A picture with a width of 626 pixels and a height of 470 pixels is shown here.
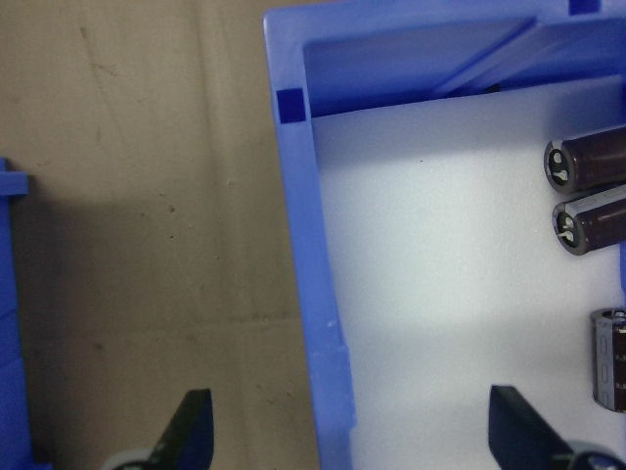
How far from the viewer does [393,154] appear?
0.270 m

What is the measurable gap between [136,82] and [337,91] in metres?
0.126

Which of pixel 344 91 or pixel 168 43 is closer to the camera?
pixel 344 91

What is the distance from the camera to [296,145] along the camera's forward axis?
156mm

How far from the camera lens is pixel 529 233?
0.913 feet

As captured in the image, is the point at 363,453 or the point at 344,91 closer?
the point at 344,91

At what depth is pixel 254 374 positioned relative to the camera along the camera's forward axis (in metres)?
0.291

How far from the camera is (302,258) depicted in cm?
16.1

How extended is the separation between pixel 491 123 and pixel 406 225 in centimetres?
7.8

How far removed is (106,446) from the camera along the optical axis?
295 millimetres

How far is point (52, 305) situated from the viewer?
11.10 inches

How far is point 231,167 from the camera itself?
274mm

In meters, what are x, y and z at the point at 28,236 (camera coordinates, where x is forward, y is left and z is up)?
(0.276, 0.177, -0.001)

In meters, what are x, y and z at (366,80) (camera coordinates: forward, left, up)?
(0.211, -0.023, 0.071)

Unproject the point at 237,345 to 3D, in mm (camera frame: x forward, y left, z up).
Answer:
(288, 51, -71)

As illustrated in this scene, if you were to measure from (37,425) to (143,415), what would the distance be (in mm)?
69

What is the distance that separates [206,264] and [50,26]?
166 mm

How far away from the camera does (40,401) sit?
0.290 metres

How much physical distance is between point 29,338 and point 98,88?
0.529 feet

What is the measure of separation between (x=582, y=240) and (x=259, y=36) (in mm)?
218
